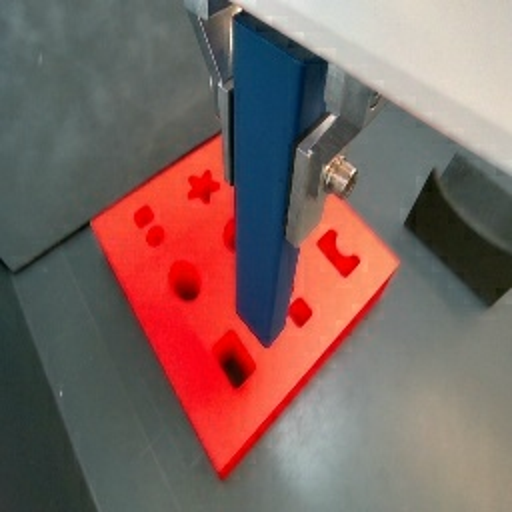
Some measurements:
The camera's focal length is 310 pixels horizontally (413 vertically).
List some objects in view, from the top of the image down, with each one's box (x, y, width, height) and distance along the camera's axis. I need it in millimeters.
1. red shape sorter board: [92, 138, 306, 340]; 320 mm
2. black curved block: [406, 156, 106, 148]; 342 mm

